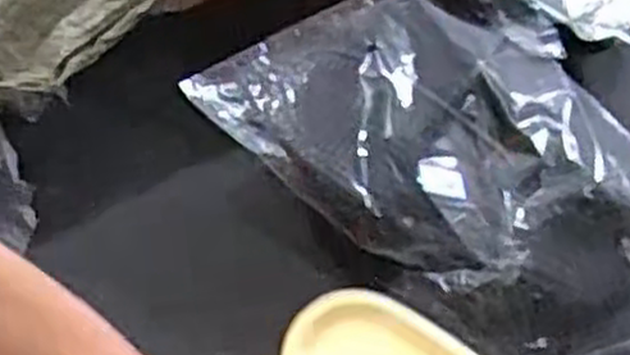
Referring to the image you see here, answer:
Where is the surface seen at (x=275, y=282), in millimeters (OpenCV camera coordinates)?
(-28, 74, 639)

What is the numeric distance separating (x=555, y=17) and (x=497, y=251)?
0.22 meters

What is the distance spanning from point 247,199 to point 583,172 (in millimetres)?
227

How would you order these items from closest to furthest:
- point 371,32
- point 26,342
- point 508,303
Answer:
point 26,342 < point 508,303 < point 371,32

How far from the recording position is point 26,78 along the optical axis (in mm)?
613

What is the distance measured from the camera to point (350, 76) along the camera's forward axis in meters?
0.64

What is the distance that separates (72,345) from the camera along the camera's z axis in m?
0.34

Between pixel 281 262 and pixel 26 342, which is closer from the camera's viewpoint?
pixel 26 342

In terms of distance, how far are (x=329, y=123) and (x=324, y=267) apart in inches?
3.88

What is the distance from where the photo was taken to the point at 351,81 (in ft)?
2.09

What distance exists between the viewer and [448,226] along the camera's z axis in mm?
601

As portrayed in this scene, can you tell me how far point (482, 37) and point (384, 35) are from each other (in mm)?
75

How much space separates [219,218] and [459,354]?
0.761 feet

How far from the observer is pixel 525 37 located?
70.6 centimetres

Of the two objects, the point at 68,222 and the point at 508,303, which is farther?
the point at 68,222

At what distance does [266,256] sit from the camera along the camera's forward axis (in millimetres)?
646

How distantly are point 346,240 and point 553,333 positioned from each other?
0.14 meters

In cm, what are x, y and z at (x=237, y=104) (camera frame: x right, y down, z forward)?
(-5.5, -5.1, 63.5)

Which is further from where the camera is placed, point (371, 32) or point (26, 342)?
point (371, 32)

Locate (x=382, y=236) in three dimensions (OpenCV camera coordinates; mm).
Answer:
(43, 39, 609)

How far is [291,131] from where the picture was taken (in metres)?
0.62

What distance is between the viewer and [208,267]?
656 millimetres

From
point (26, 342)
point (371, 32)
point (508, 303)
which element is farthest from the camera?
point (371, 32)
